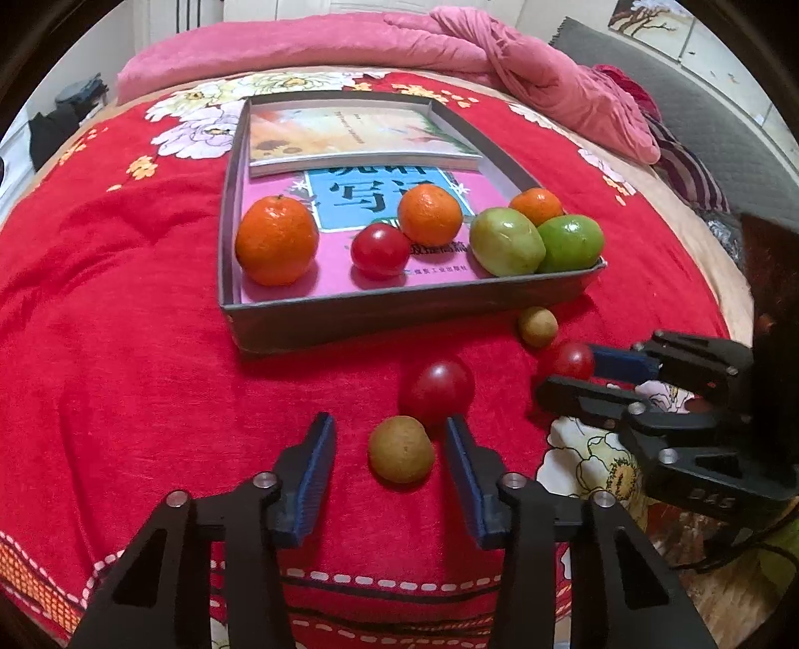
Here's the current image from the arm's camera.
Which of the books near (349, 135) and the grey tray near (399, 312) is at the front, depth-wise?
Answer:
the grey tray
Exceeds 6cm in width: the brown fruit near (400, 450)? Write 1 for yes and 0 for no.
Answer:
0
